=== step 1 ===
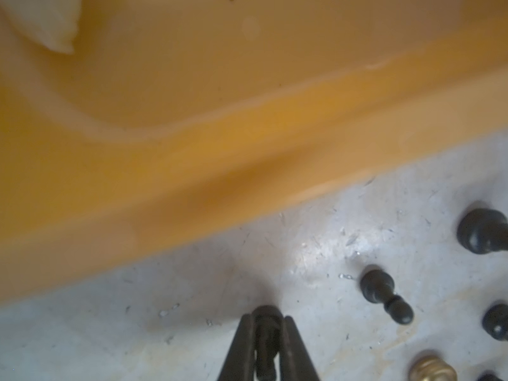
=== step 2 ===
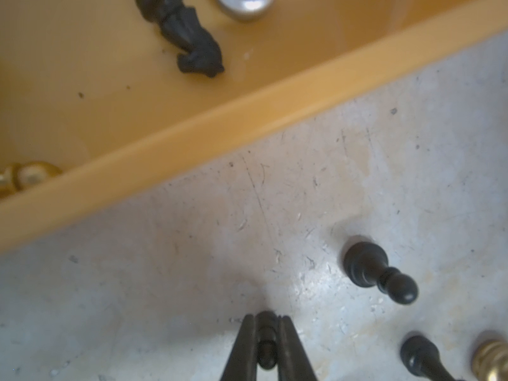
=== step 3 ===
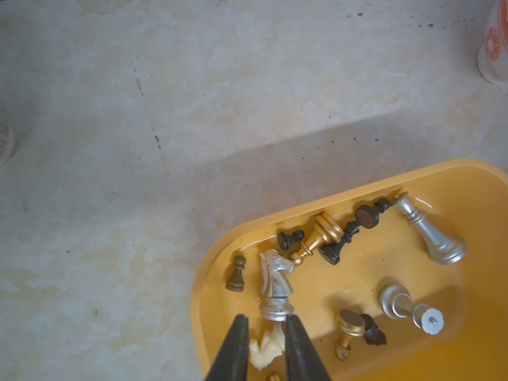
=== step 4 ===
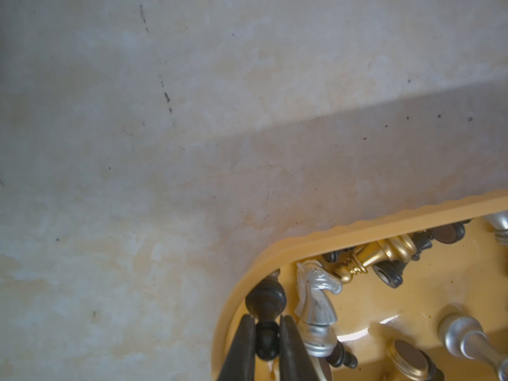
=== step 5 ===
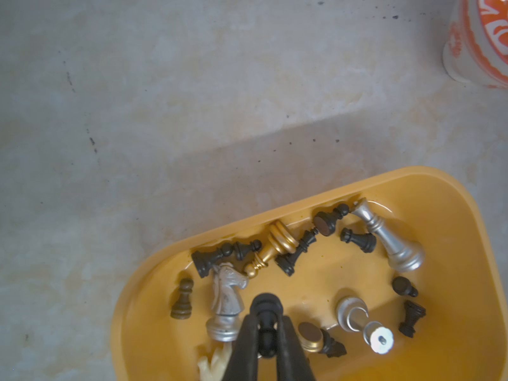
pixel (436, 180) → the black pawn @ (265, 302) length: 136mm.
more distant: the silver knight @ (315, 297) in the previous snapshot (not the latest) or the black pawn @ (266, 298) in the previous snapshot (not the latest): The silver knight.
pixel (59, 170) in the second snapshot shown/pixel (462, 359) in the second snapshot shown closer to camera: Pixel (59, 170) in the second snapshot shown.
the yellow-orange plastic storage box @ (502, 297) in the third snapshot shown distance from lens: 164mm.
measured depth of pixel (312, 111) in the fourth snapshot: 148mm.
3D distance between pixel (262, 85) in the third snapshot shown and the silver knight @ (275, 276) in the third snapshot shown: 167mm.
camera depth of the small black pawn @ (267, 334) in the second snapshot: 89mm.
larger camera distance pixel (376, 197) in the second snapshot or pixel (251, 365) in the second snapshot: Pixel (376, 197) in the second snapshot.
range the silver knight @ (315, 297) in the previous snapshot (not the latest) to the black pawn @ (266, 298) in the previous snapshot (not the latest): 55mm.
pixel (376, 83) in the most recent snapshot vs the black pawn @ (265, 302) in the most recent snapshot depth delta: 115mm.
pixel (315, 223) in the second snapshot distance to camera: 100mm.
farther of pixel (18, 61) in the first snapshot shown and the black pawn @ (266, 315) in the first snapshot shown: The black pawn @ (266, 315) in the first snapshot shown.
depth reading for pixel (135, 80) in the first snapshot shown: 71mm.
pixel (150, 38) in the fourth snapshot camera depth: 147mm.
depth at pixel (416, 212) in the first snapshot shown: 95mm.
